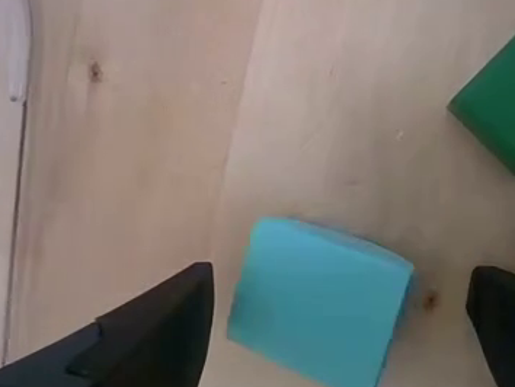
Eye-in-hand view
1. Current distance from fingertips to the small teal block?
15 mm
